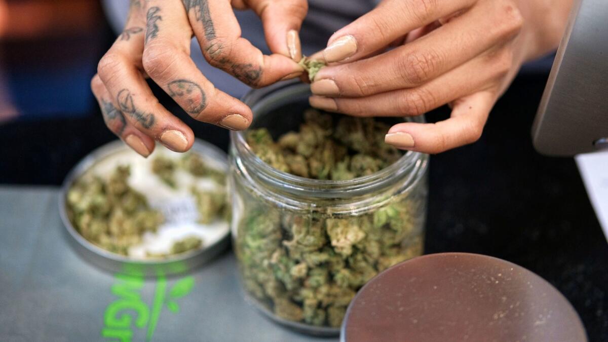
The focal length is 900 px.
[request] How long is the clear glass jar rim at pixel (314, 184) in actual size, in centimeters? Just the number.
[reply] 8.2
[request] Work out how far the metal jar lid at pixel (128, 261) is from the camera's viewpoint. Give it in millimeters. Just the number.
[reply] 453
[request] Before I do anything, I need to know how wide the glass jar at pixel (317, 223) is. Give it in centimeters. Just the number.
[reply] 9.4
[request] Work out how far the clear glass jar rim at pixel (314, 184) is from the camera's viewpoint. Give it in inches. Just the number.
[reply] 15.2
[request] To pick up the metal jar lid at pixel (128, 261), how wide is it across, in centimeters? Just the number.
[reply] 9.0
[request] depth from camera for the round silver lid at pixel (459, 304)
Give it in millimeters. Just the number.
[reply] 350
